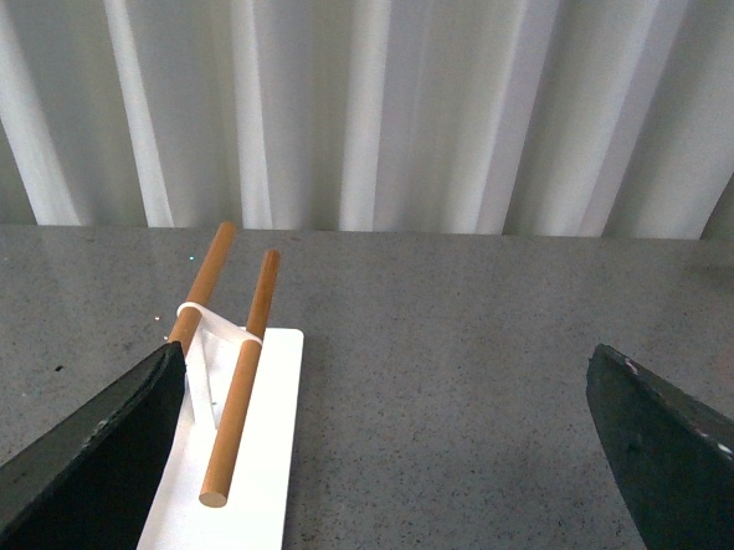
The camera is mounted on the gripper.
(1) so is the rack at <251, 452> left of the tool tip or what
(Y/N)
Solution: Y.
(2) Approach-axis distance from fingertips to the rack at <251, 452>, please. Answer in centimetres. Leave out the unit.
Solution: 18.7
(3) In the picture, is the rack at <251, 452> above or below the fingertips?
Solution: Below.
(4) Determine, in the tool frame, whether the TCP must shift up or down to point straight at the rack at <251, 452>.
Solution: down
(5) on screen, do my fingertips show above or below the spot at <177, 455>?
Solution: Above.
